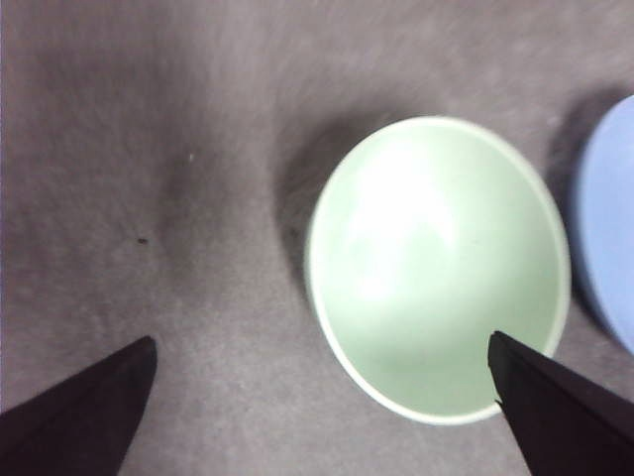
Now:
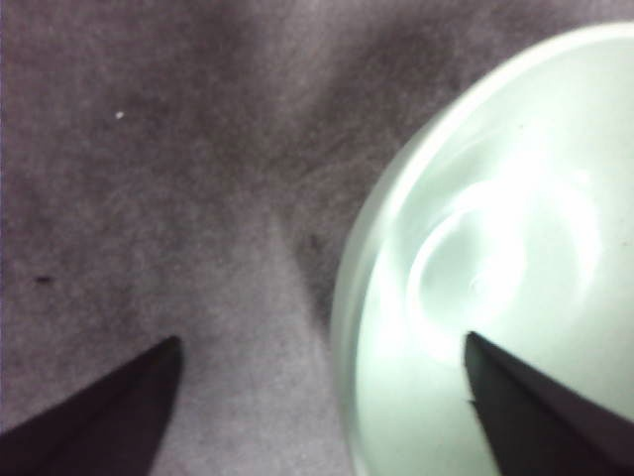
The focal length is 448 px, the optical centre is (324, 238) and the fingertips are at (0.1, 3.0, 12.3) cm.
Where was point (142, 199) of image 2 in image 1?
[199, 201]
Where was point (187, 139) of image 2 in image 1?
[225, 172]
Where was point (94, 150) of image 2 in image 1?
[177, 174]
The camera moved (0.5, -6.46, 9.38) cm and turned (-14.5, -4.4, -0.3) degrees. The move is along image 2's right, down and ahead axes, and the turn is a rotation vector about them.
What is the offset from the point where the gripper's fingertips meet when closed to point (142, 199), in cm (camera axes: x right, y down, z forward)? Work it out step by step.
Match in image 1: (199, 201)
Lens distortion: small
Without the rotation = (199, 201) rotated by (14.5, 4.4, 0.3) degrees = (230, 83)
Shift in y = 83 - 199 = -116 px
Pixels from centre = 83 - 238 = -155 px
Depth = (focal length * move down - pixels from centre * move ahead) / shift = (448 * (-6.46) - (-155) * 9.38) / (-116) = (-2894.08 - (-1453.9)) / (-116) = -1440.18 / (-116) = 12.4 cm
Right of the camera = (x - centre x) * depth / focal length = (142 - 324) * 12.4 / 448 = -5.0 cm
Down from the camera = (y - centre y) * depth / focal length = (199 - 238) * 12.4 / 448 = -1.1 cm
Offset = (right, down, depth) - fingertips = (-5.0, -1.1, 12.4) - (0.1, 3.0, 12.3) = (-5.1, -4.1, 0.1) cm
If I closed now, would that point be between the fingertips? no
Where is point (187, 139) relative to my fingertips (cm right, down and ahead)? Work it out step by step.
Match in image 1: (225, 172)
Lens distortion: small
Without the rotation = (225, 172) rotated by (14.5, 4.4, 0.3) degrees = (256, 50)
Shift in y = 50 - 139 = -89 px
Pixels from centre = 50 - 238 = -188 px
Depth = (focal length * move down - pixels from centre * move ahead) / shift = (448 * (-6.46) - (-188) * 9.38) / (-89) = (-2894.08 - (-1763.44)) / (-89) = -1130.64 / (-89) = 12.7 cm
Right of the camera = (x - centre x) * depth / focal length = (187 - 324) * 12.7 / 448 = -3.9 cm
Down from the camera = (y - centre y) * depth / focal length = (139 - 238) * 12.7 / 448 = -2.8 cm
Offset = (right, down, depth) - fingertips = (-3.9, -2.8, 12.7) - (0.1, 3.0, 12.3) = (-4.0, -5.8, 0.4) cm
If I closed now, would that point be between the fingertips? no
